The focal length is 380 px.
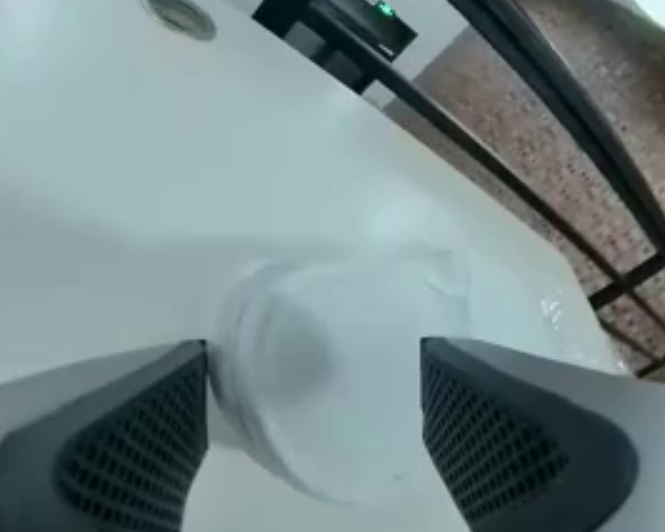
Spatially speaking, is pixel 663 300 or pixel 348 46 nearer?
pixel 348 46

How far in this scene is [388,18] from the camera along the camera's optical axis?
17.690 feet

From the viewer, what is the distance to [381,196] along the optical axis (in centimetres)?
30.5

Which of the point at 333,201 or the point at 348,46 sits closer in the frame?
the point at 333,201

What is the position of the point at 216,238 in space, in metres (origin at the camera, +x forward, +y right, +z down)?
(0.176, -0.055, -0.012)

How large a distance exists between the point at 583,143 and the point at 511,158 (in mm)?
3695

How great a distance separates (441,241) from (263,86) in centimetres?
20.6

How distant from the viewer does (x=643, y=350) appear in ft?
6.13

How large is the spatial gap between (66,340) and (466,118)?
5.46 m

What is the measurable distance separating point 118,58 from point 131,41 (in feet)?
0.08

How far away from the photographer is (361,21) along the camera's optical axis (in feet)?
17.88

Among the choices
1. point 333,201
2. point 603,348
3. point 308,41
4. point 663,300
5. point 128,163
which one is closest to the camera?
point 128,163

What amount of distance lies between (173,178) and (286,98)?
0.494 feet

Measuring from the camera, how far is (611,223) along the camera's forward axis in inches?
111.00

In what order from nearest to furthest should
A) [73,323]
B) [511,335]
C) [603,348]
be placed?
[73,323], [511,335], [603,348]

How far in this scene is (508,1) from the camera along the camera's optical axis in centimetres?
45.7

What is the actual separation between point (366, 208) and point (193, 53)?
173 millimetres

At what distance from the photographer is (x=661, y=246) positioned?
1010 mm

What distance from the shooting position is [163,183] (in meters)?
0.17

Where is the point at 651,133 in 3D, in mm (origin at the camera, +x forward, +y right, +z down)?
(2644, 2851, -1000)

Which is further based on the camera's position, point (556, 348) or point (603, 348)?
point (603, 348)

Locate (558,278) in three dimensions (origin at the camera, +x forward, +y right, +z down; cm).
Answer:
(54.6, 34.6, 3.2)

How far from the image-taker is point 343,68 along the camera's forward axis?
628.5 centimetres
